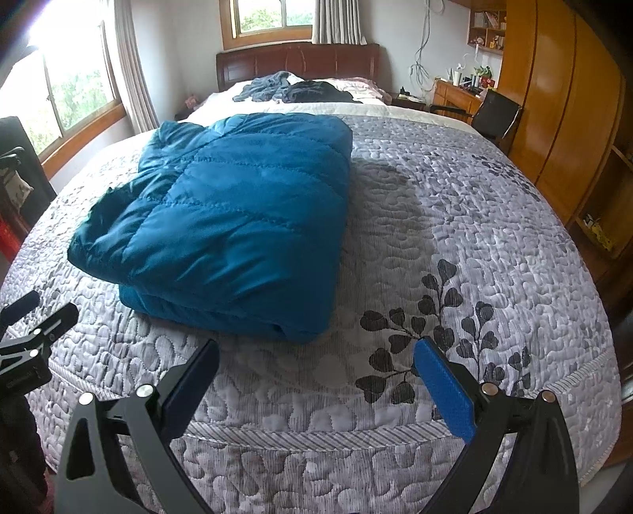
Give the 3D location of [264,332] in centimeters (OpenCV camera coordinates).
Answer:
(-4.2, 5.1, 18.9)

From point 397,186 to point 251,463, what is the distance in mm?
386

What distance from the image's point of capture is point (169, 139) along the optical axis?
0.702 feet

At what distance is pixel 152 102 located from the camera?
1.538 m

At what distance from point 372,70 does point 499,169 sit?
2.487 meters

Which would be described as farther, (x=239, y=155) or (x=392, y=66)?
(x=392, y=66)

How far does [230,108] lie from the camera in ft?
5.416

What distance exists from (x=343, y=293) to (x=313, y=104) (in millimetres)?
689

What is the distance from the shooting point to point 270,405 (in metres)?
0.172

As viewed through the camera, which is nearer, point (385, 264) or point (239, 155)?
point (239, 155)

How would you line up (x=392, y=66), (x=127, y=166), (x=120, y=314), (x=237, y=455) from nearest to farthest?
(x=237, y=455)
(x=120, y=314)
(x=127, y=166)
(x=392, y=66)

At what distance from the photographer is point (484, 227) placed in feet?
0.973

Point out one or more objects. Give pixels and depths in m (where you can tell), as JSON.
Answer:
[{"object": "grey patterned bedspread", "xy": [454, 245], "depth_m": 0.270}, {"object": "blue quilted jacket", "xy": [222, 221], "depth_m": 0.155}, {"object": "wooden headboard", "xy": [297, 59]}]

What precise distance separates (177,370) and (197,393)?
0.013 m

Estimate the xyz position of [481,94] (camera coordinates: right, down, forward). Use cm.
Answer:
(144.0, -153.2, 132.3)

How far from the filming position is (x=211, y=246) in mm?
146

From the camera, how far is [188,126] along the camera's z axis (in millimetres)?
231

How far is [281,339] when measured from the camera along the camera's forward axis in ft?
0.652
